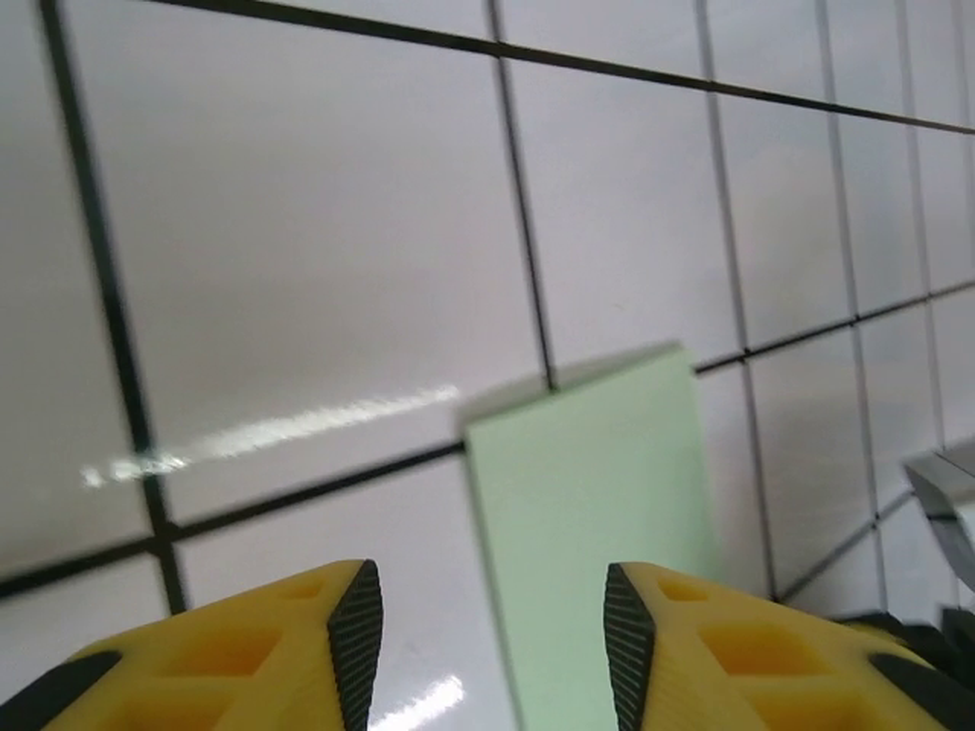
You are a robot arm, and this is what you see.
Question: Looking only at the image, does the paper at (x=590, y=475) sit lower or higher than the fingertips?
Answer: higher

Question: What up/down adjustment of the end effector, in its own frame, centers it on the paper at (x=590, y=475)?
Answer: down 3.4 centimeters

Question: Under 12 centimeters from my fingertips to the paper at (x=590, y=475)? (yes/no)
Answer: yes

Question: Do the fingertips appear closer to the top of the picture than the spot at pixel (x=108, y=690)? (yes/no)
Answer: yes

